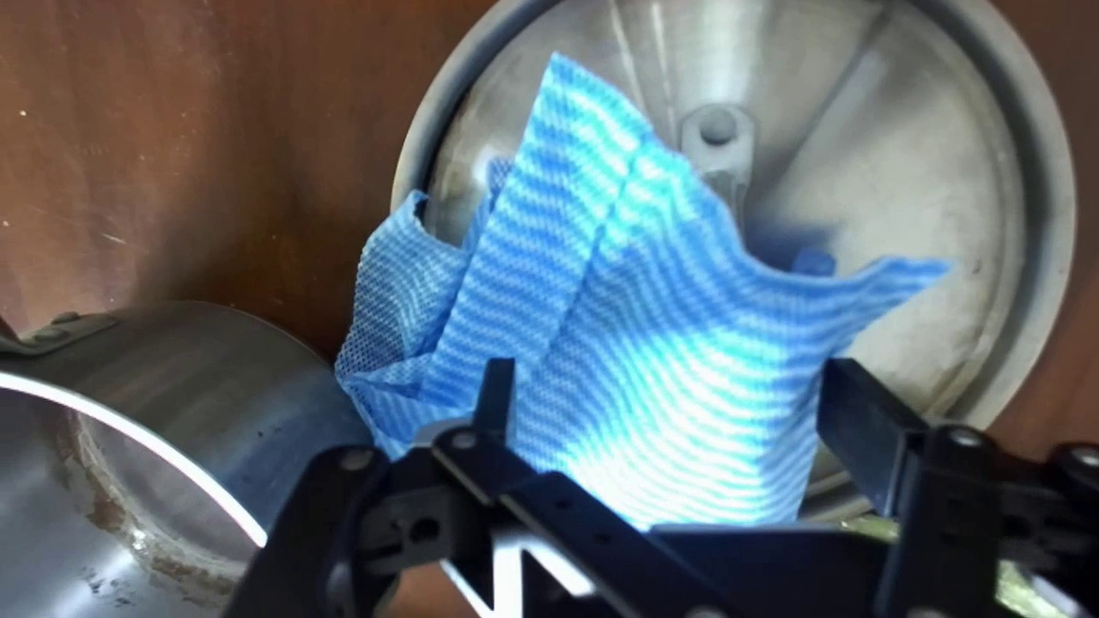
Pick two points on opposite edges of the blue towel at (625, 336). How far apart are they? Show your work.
Real size ≈ 13.5 cm
Edges: (395, 212), (816, 439)
Size in pixels = √((816 − 395)² + (439 − 212)²) = 478 px
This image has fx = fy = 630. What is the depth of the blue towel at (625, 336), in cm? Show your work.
Distance = focal length × real size / size in pixels = 630 × 13.5 / 478 = 17.8 cm
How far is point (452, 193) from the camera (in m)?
0.20
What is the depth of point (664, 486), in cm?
17.0
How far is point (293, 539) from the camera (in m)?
0.09
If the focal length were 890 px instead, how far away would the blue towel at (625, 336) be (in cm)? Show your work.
Distance = focal length × real size / size in pixels = 890 × 13.5 / 478 = 25.1 cm
